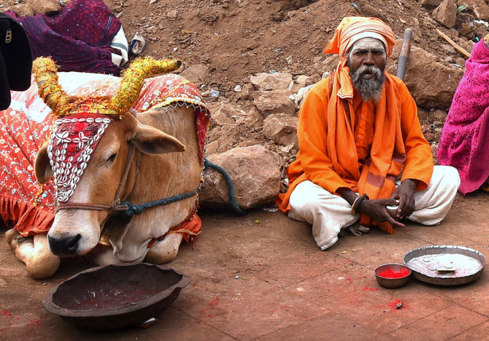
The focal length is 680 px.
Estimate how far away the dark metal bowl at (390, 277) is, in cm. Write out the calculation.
Edge pixels: (374, 274), (411, 274)
Physical span ≈ 23.9 cm
Apparent span = 411 - 374 = 37 px
Depth = focal length * physical span / apparent span = 680 * 23.9 / 37 = 439.2 cm
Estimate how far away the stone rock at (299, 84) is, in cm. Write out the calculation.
Edge pixels: (306, 75), (291, 91)
Physical span ≈ 25.4 cm
Apparent span = sqrt((306 - 291)^2 + (91 - 75)^2) = 22 px
Depth = focal length * physical span / apparent span = 680 * 25.4 / 22 = 785.1 cm
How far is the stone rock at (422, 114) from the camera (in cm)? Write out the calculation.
Edge pixels: (419, 106), (421, 122)
Physical span ≈ 18.4 cm
Apparent span = sqrt((421 - 419)^2 + (122 - 106)^2) = 16 px
Depth = focal length * physical span / apparent span = 680 * 18.4 / 16 = 782.0 cm
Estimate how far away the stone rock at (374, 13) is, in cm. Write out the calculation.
Edge pixels: (359, 7), (387, 21)
Physical span ≈ 40.5 cm
Apparent span = sqrt((387 - 359)^2 + (21 - 7)^2) = 31 px
Depth = focal length * physical span / apparent span = 680 * 40.5 / 31 = 888.4 cm
